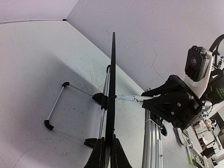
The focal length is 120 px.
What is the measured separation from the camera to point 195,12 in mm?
494

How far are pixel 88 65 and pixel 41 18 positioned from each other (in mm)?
395

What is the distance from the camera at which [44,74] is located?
12.09 inches

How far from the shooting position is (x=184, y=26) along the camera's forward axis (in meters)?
0.551

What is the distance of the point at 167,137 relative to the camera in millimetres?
531

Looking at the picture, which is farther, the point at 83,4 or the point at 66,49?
the point at 83,4

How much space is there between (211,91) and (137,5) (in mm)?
618

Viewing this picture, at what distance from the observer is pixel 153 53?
66.9 centimetres

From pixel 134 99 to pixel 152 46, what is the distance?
58.2 centimetres

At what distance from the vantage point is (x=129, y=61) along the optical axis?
0.721m

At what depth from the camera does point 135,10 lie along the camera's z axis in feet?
1.964

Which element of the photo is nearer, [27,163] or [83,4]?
[27,163]

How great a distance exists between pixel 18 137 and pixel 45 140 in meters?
0.057

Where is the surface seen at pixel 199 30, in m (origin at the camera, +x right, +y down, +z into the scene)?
(0.544, -0.310, 0.528)

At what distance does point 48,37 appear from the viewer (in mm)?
435

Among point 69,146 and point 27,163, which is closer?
point 27,163

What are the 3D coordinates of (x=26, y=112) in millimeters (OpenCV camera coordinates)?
(-177, 65, 206)
